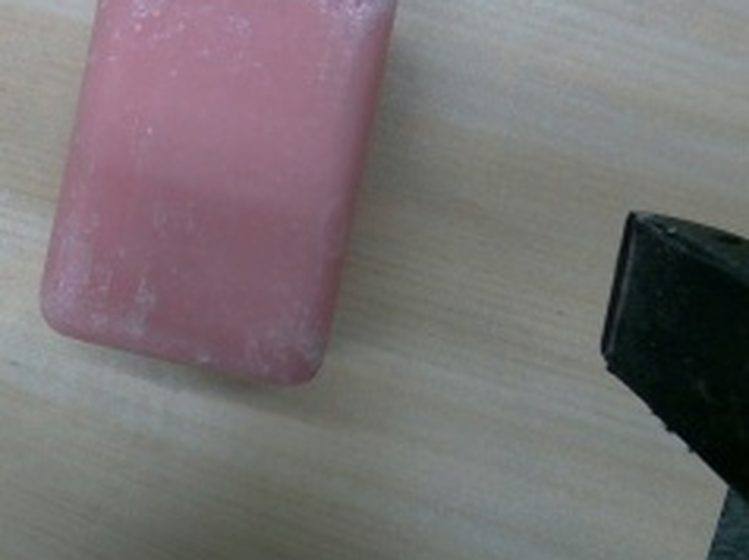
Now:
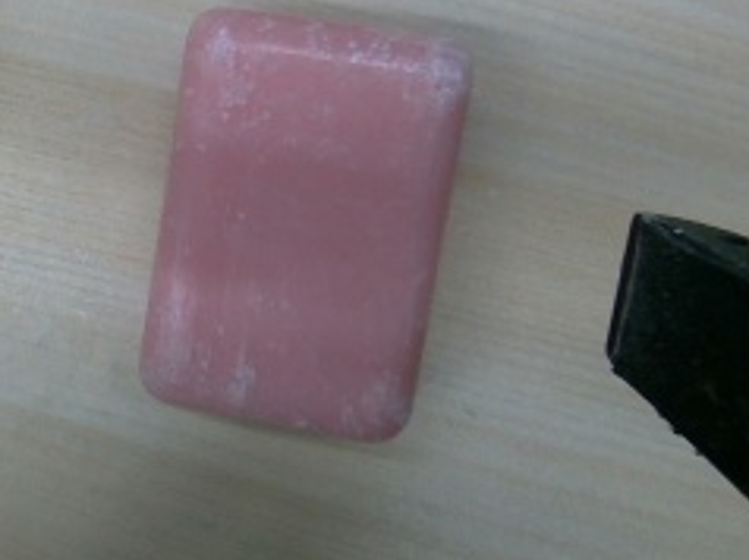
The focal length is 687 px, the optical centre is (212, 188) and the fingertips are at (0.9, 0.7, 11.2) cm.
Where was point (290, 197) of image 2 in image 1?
[201, 113]
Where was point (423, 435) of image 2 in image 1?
[339, 396]
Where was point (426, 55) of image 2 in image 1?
out of view
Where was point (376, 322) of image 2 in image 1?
[286, 248]
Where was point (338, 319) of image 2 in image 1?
[246, 244]
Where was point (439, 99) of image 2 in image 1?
[358, 15]
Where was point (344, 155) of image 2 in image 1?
[258, 71]
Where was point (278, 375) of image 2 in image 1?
[180, 302]
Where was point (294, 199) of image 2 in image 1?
[205, 115]
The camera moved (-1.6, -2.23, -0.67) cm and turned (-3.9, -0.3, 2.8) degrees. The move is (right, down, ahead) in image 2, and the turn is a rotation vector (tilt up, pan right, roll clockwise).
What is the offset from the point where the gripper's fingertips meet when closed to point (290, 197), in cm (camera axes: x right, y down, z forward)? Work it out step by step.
In image 1: (201, 113)
Lens distortion: small
With the camera's turn undone = (201, 113) rotated by (3.9, 0.3, -2.8) degrees = (200, 66)
Shift in y = 66 - 197 = -131 px
Pixels from centre = 66 - 188 = -122 px
Depth = (focal length * move down - pixels from centre * move ahead) / shift = (687 * (-2.23) - (-122) * (-0.67)) / (-131) = (-1532.01 - 81.74) / (-131) = -1613.75 / (-131) = 12.3 cm
Right of the camera = (x - centre x) * depth / focal length = (290 - 212) * 12.3 / 687 = 1.4 cm
Down from the camera = (y - centre y) * depth / focal length = (197 - 188) * 12.3 / 687 = 0.2 cm
Offset = (right, down, depth) - fingertips = (1.4, 0.2, 12.3) - (0.9, 0.7, 11.2) = (0.5, -0.5, 1.1) cm
If I closed now, would that point be between the fingertips? maybe
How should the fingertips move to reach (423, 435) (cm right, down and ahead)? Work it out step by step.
In image 1: (339, 396)
Lens distortion: small
With the camera's turn undone = (339, 396) rotated by (3.9, 0.3, -2.8) degrees = (349, 340)
Shift in y = 340 - 435 = -95 px
Pixels from centre = 340 - 188 = 152 px
Depth = (focal length * move down - pixels from centre * move ahead) / shift = (687 * (-2.23) - 152 * (-0.67)) / (-95) = (-1532.01 - (-101.84)) / (-95) = -1430.17 / (-95) = 15.1 cm
Right of the camera = (x - centre x) * depth / focal length = (423 - 212) * 15.1 / 687 = 4.6 cm
Down from the camera = (y - centre y) * depth / focal length = (435 - 188) * 15.1 / 687 = 5.4 cm
Offset = (right, down, depth) - fingertips = (4.6, 5.4, 15.1) - (0.9, 0.7, 11.2) = (3.7, 4.7, 3.9) cm
If I closed now, would that point be between the fingertips? no
